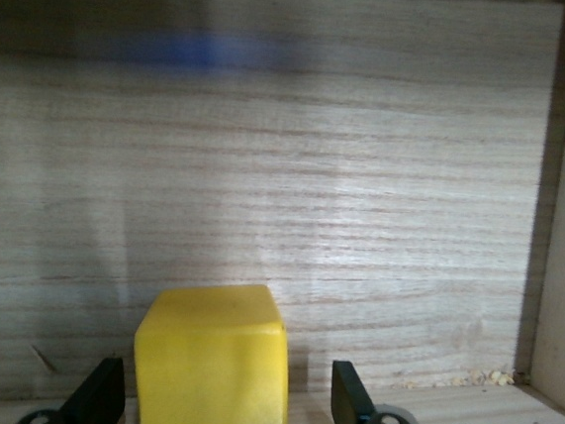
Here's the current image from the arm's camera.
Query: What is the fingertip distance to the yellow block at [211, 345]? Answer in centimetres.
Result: 4.9 centimetres, roughly.
